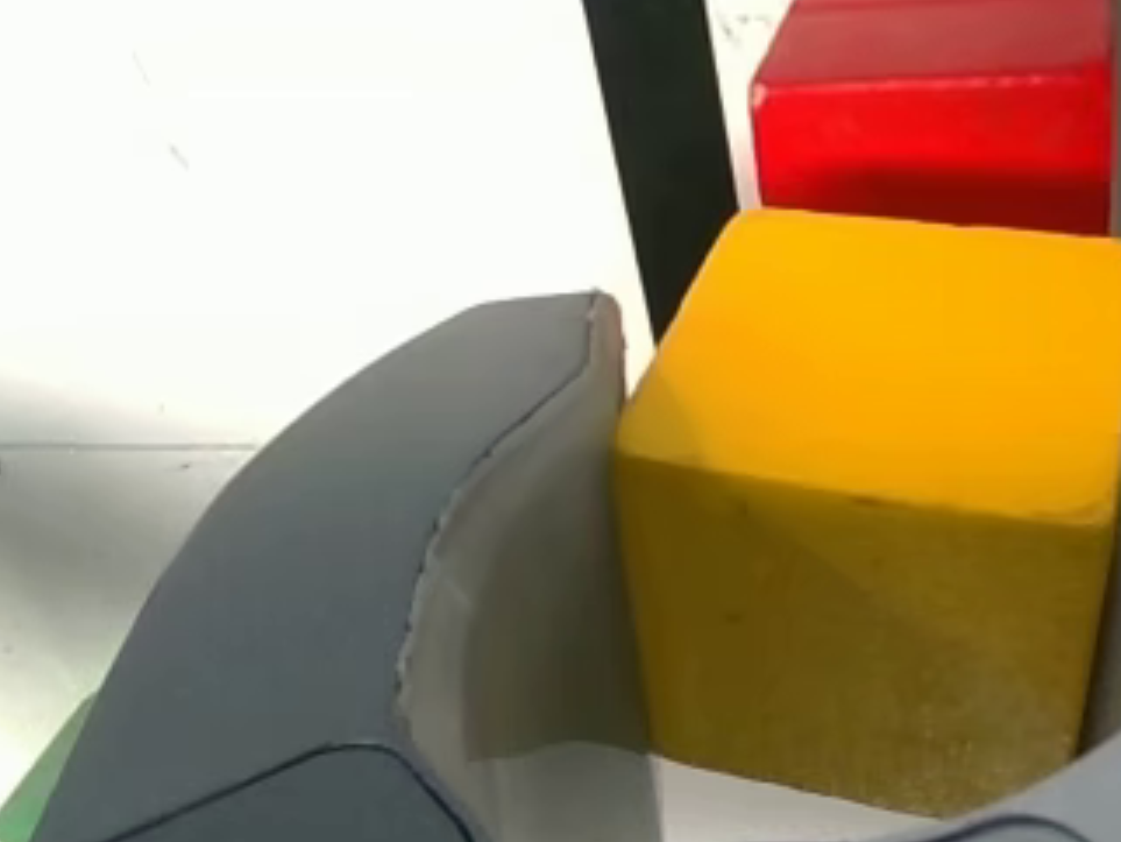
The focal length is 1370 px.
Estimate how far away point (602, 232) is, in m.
0.22
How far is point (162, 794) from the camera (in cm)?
7.5
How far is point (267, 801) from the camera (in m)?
0.07
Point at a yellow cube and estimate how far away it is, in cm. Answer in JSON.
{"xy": [850, 574], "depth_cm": 10.6}
